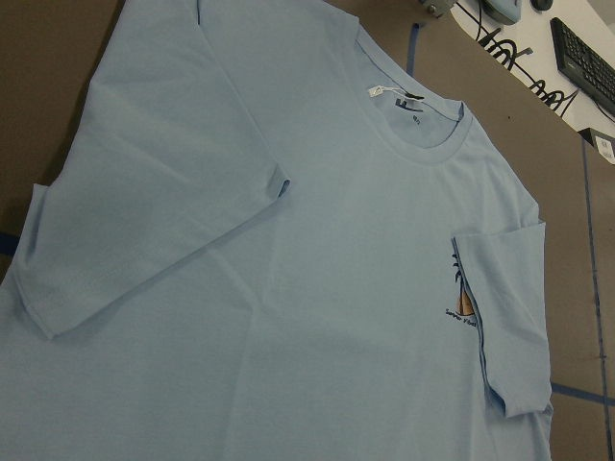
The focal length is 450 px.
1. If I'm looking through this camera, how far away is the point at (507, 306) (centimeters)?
46.3 centimeters.
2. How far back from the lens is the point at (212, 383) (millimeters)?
267 millimeters.
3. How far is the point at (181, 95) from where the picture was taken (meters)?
0.296 meters.
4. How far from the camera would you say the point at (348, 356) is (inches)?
13.1 inches.
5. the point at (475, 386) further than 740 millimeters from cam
No.
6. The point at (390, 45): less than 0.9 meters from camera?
Yes.
